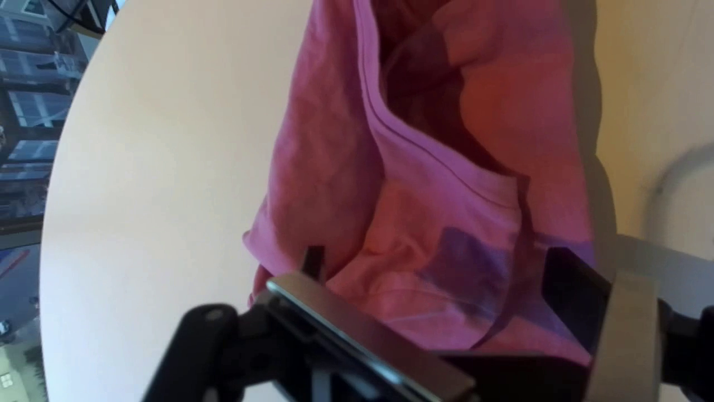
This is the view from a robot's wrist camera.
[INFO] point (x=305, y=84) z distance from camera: 19.7 cm
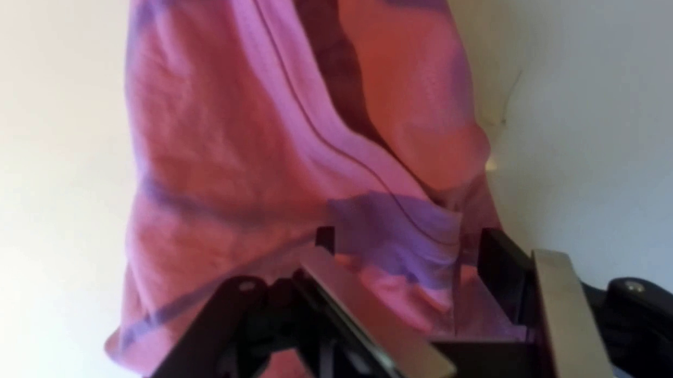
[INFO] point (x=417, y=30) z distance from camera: 15.2 cm
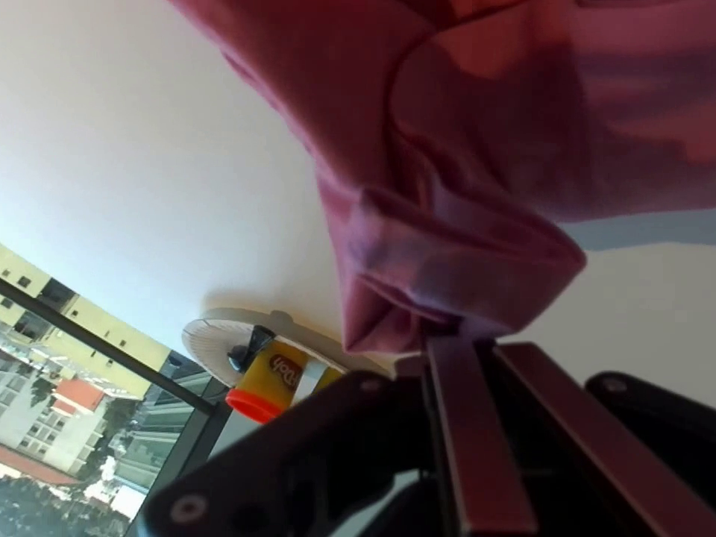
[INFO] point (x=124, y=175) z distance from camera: 31.2 cm
